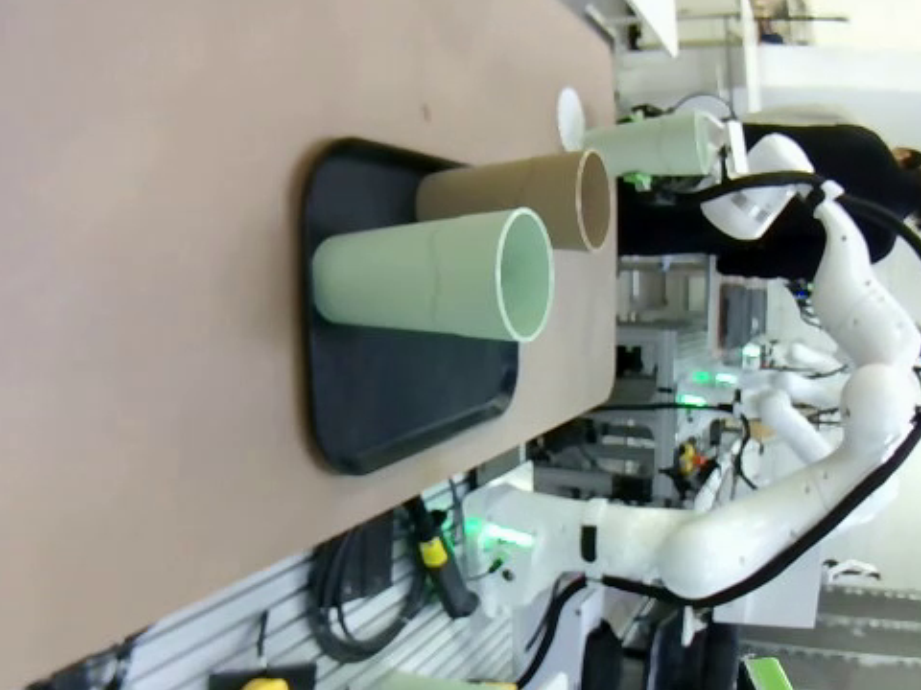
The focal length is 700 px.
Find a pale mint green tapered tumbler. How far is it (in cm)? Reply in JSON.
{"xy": [463, 275], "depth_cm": 41.7}
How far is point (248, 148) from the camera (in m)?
0.41
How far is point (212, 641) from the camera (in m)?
0.60
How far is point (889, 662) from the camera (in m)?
4.17
